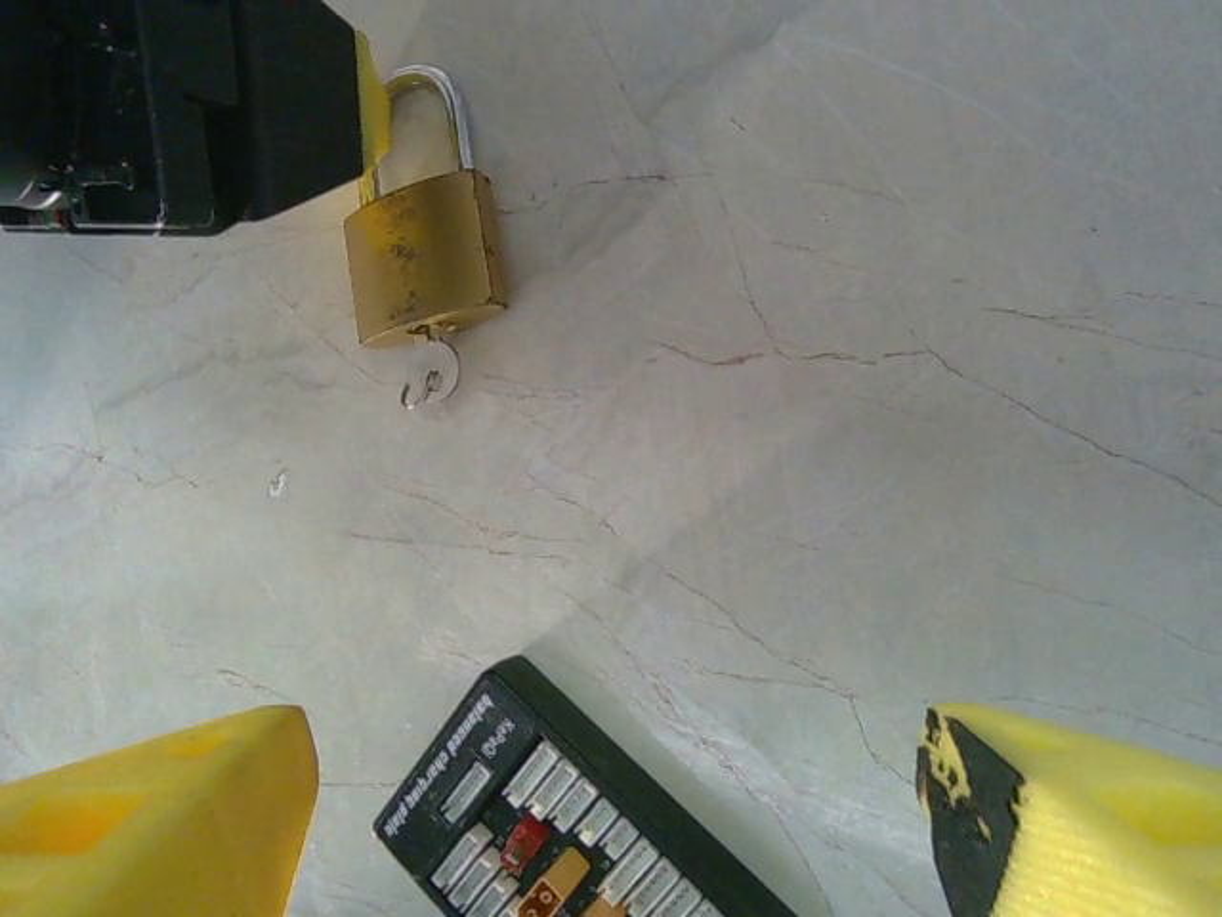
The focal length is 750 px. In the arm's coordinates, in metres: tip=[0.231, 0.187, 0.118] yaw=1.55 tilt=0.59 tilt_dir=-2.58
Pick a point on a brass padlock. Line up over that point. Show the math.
Brass padlock: at (424, 255)
Going straight down, the gripper lands at: (756, 603)
Offset right in the picture ~ -0.087 m
Offset up in the picture ~ 0.096 m
Picture right, in the arm's axes = (cos(yaw), sin(yaw)) = (cos(1.55), sin(1.55)) = (0.021, 1.000)
Picture up, in the arm's axes = (-sin(yaw), cos(yaw)) = (-1.000, 0.021)
Move = offset right * picture right + offset up * picture up = -0.087 * (0.021, 1.000) + 0.096 * (-1.000, 0.021) = (-0.098, -0.085) m
New position = tip + move = (0.231, 0.187) + (-0.098, -0.085) = (0.133, 0.102) m
Length of the move = sqrt((-0.098)**2 + (-0.085)**2) = 0.130 m
Lined up to begin with (within 0.02 m)? 0.130 >= 0.02, so no
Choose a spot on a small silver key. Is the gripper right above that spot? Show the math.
Small silver key: at (432, 373)
Going straight down, the gripper lands at: (756, 603)
Offset right in the picture ~ -0.096 m
Offset up in the picture ~ 0.066 m
Picture right, in the arm's axes = (cos(yaw), sin(yaw)) = (cos(1.55), sin(1.55)) = (0.021, 1.000)
Picture up, in the arm's axes = (-sin(yaw), cos(yaw)) = (-1.000, 0.021)
Move = offset right * picture right + offset up * picture up = -0.096 * (0.021, 1.000) + 0.066 * (-1.000, 0.021) = (-0.068, -0.095) m
New position = tip + move = (0.231, 0.187) + (-0.068, -0.095) = (0.163, 0.092) m
Length of the move = sqrt((-0.068)**2 + (-0.095)**2) = 0.117 m
Lined up (within 0.02 m)? 0.117 >= 0.02, so no
